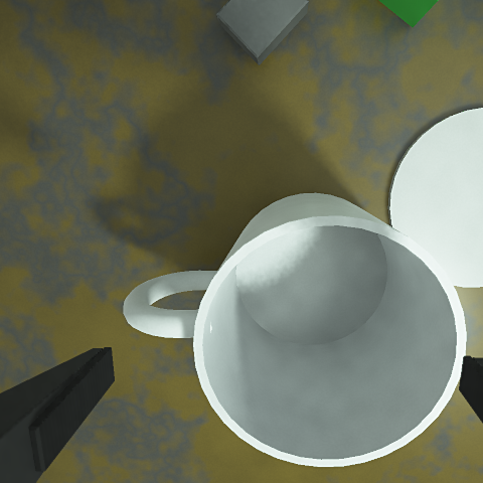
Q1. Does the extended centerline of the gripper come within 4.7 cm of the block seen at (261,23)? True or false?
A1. False.

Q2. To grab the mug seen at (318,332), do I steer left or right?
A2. Right.

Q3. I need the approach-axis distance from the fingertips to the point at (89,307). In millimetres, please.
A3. Around 110 mm forward.

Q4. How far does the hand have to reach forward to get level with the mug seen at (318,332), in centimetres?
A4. Around 10.7 cm forward.

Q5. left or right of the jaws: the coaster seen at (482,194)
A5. Right, judging by the image.

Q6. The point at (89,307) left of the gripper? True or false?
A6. True.

